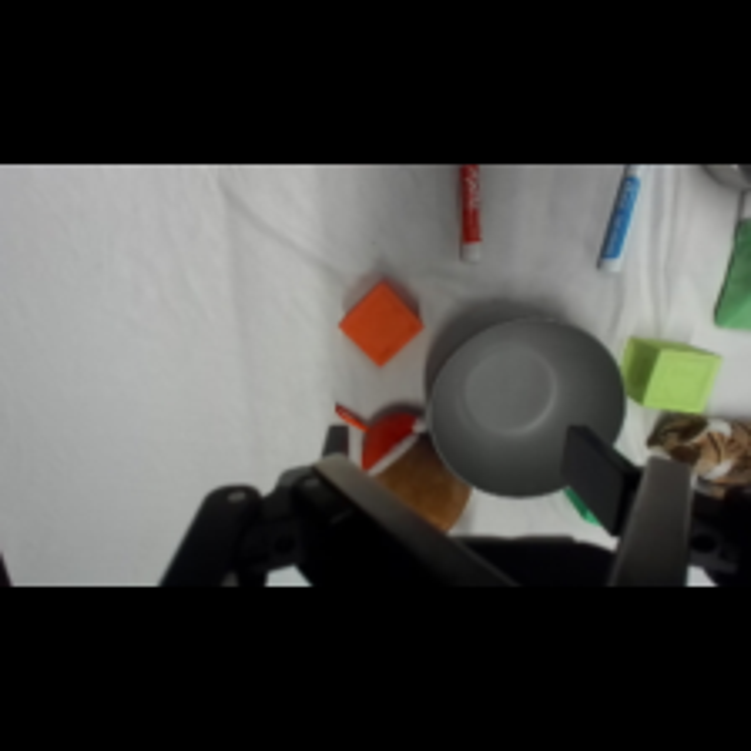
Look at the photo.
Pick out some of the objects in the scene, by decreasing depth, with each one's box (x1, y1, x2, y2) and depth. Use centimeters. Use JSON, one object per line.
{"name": "gray bowl", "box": [429, 319, 624, 496], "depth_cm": 43.4}
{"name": "brown patterned toy", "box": [335, 406, 473, 533], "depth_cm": 41.2}
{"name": "brown patterned toy", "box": [647, 416, 751, 500], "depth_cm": 40.3}
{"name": "brown round object", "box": [376, 436, 469, 533], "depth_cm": 40.1}
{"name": "blue marker", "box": [597, 164, 647, 272], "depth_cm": 37.9}
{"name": "light green cube", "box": [624, 339, 721, 412], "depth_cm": 37.3}
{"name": "red marker", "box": [459, 164, 483, 262], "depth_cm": 37.1}
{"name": "orange cube", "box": [339, 282, 422, 365], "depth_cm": 36.8}

